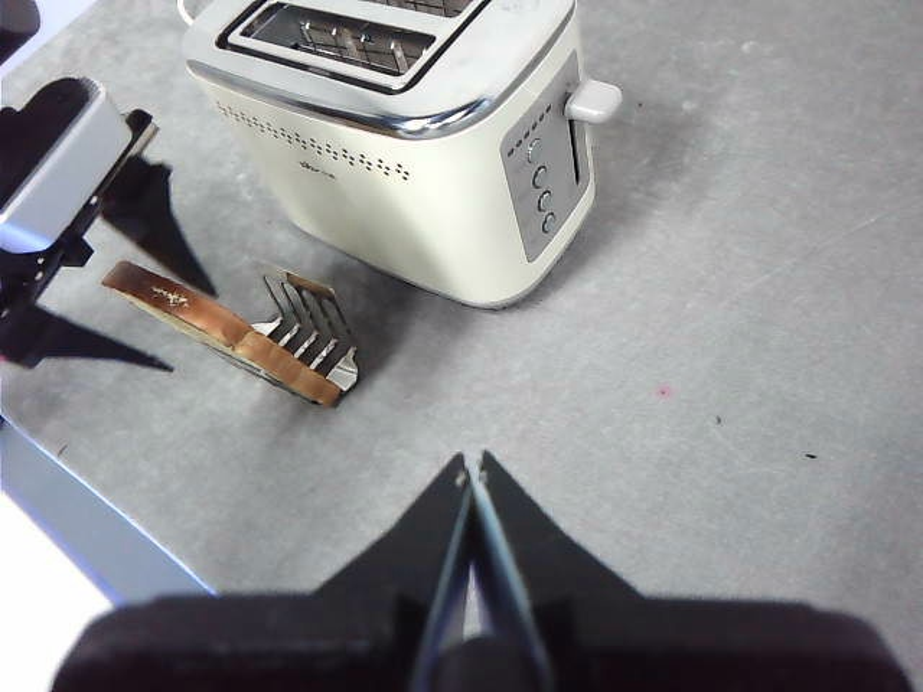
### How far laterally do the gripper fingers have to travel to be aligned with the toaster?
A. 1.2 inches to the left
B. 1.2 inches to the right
A

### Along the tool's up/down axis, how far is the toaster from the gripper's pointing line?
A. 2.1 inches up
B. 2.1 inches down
A

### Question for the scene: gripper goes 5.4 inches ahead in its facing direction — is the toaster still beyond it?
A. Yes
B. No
A

